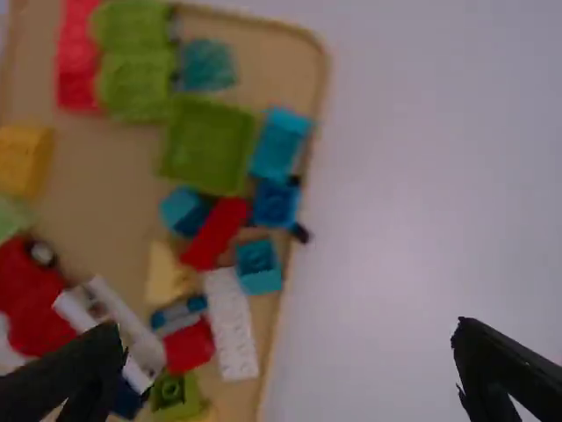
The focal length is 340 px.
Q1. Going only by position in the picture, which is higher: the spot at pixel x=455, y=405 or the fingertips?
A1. the fingertips

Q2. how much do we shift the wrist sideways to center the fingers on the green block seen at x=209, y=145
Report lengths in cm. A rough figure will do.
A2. left: 6

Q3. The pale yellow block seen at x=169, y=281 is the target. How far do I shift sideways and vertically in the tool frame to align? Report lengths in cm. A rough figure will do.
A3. left: 9 and down: 9

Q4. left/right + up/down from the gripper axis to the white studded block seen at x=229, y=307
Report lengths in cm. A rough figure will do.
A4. left: 5 and down: 12

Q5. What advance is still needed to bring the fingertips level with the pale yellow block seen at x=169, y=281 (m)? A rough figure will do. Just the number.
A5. 0.15

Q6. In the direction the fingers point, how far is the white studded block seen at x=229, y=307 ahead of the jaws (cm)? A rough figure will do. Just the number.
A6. 15

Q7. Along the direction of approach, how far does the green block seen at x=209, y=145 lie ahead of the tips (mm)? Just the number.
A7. 189

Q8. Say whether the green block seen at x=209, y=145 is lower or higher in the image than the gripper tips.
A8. higher

